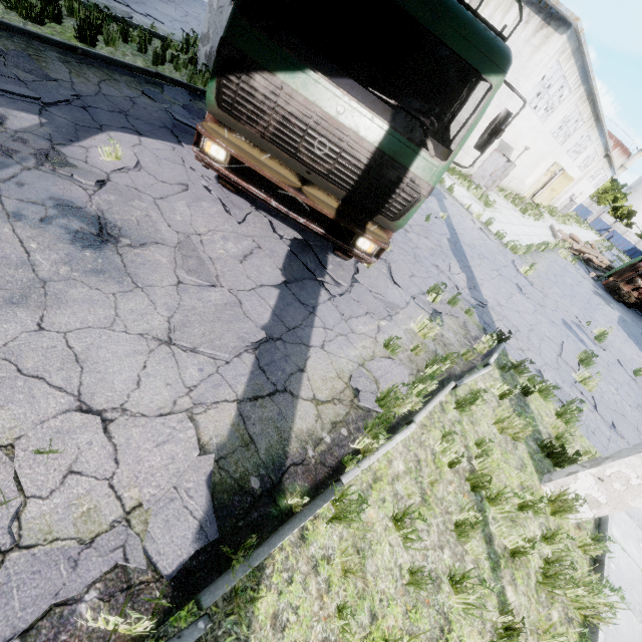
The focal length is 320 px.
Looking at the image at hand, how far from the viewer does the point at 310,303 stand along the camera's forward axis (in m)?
5.00

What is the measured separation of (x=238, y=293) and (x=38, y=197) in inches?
98.1

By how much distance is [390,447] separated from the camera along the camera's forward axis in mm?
3816

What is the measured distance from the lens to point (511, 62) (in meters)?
3.52

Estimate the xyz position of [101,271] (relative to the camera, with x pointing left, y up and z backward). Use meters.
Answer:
(2.41, 0.55, -3.54)

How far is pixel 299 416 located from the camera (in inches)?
142

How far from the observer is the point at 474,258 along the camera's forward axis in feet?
36.2

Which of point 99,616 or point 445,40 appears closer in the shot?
point 99,616

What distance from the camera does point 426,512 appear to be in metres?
3.66

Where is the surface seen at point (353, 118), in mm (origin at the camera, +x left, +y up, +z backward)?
(-371, 2297, -3648)

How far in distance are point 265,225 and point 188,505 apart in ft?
14.7

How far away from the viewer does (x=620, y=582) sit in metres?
4.51

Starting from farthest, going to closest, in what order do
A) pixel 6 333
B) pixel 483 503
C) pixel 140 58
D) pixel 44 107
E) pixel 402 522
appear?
pixel 140 58
pixel 44 107
pixel 483 503
pixel 402 522
pixel 6 333

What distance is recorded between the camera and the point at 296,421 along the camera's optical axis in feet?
11.7

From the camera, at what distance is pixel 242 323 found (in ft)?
13.1

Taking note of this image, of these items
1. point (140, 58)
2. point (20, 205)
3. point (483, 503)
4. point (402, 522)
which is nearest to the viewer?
point (402, 522)

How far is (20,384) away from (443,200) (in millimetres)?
15445

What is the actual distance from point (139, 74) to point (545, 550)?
37.0ft

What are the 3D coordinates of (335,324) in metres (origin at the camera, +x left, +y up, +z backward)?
(-0.23, -0.05, -4.98)

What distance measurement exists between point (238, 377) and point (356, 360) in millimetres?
1838

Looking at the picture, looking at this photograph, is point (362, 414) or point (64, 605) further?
point (362, 414)

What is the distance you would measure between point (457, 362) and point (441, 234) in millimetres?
6276
